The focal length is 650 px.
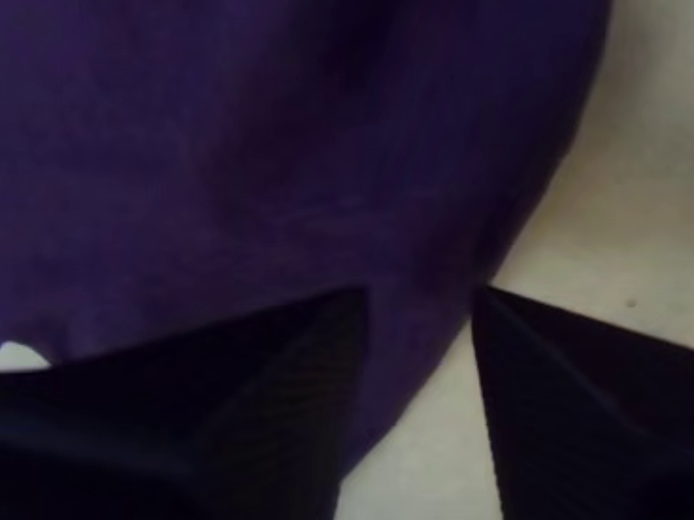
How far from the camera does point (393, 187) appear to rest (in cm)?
12.4

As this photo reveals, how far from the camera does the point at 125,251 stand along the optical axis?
0.522 feet

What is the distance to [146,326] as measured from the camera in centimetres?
16.9

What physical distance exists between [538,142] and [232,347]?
69mm

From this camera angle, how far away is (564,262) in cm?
12.8

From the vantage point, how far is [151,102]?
13.5 cm

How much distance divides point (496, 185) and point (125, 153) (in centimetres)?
8.5

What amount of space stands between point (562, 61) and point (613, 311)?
57 millimetres

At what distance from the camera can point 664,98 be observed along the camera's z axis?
4.11 inches

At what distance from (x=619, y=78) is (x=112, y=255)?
0.418ft

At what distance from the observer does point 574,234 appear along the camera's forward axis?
0.408ft

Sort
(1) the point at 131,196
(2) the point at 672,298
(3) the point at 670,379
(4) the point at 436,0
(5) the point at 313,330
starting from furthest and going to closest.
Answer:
1. (1) the point at 131,196
2. (2) the point at 672,298
3. (4) the point at 436,0
4. (5) the point at 313,330
5. (3) the point at 670,379

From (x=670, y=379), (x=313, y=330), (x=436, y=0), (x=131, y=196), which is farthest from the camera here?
(x=131, y=196)

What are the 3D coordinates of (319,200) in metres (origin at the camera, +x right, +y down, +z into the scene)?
(-0.006, -0.012, 0.131)

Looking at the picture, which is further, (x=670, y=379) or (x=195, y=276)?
(x=195, y=276)

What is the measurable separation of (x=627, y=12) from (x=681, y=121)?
0.02m

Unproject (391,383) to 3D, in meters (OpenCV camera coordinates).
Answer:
(0.010, 0.031, 0.158)

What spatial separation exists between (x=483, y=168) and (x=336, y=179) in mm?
29

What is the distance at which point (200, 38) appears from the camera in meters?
0.12

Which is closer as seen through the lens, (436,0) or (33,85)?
(436,0)

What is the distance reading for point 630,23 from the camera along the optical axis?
100 mm

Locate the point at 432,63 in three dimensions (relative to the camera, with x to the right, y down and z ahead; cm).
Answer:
(1.5, -3.4, 10.9)

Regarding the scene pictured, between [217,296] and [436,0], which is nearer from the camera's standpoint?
[436,0]
